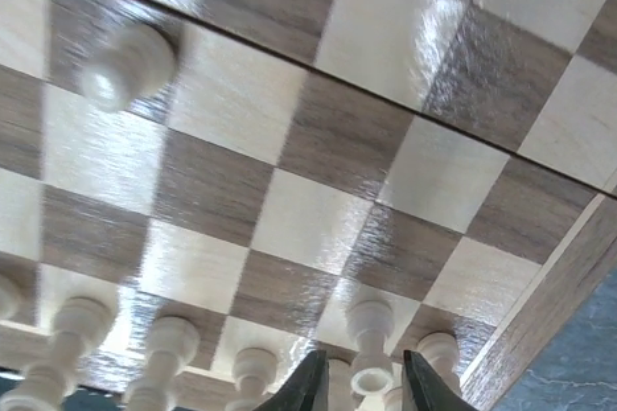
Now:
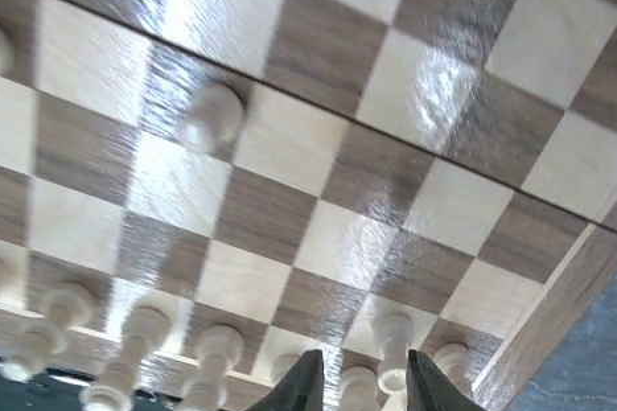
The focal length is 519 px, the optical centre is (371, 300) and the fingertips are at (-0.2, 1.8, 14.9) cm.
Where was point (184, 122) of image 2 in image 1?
[86, 69]
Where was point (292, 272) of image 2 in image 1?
[250, 255]
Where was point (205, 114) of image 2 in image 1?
[117, 61]
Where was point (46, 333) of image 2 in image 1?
out of view
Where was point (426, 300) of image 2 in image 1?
[406, 285]
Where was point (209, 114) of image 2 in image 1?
[124, 60]
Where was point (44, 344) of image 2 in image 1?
out of view
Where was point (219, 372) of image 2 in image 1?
[168, 371]
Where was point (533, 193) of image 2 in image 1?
[532, 158]
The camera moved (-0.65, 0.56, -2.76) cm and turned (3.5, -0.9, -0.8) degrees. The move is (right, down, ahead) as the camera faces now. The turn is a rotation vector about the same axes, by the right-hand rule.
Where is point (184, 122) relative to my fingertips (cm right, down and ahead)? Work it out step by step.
Match in image 1: (86, 69)
Lens distortion: small
Corrected for the turn = (86, 69) rotated by (-3.5, 0.9, 0.8) degrees = (106, 104)
Parallax in x = 106 − 184 = -78 px
Pixels from centre = 106 − 371 = -265 px
Depth = (focal length × move right − pixels from centre × move ahead) ÷ parallax = (519 × (-0.65) − (-265) × (-2.76)) ÷ (-78) = (-337.35 − 731.4) ÷ (-78) = -1068.75 ÷ (-78) = 13.7 cm
Right of the camera = (x − centre x) × depth ÷ focal length = (184 − 371) × 13.7 ÷ 519 = -4.9 cm
Down from the camera = (y − centre y) × depth ÷ focal length = (122 − 300) × 13.7 ÷ 519 = -4.7 cm
Offset = (right, down, depth) − fingertips = (-4.9, -4.7, 13.7) − (-0.2, 1.8, 14.9) = (-4.7, -6.5, -1.2) cm
Between the fingers? no
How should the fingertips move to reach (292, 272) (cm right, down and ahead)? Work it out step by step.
Match in image 1: (250, 255)
Lens distortion: small
Corrected for the turn = (250, 255) rotated by (-3.5, 0.9, 0.8) degrees = (259, 285)
Parallax in x = 259 − 292 = -33 px
Pixels from centre = 259 − 371 = -112 px
Depth = (focal length × move right − pixels from centre × move ahead) ÷ parallax = (519 × (-0.65) − (-112) × (-2.76)) ÷ (-33) = (-337.35 − 309.12) ÷ (-33) = -646.47 ÷ (-33) = 19.6 cm
Right of the camera = (x − centre x) × depth ÷ focal length = (292 − 371) × 19.6 ÷ 519 = -3.0 cm
Down from the camera = (y − centre y) × depth ÷ focal length = (272 − 300) × 19.6 ÷ 519 = -1.1 cm
Offset = (right, down, depth) − fingertips = (-3.0, -1.1, 19.6) − (-0.2, 1.8, 14.9) = (-2.8, -2.9, 4.7) cm
Between the fingers? no
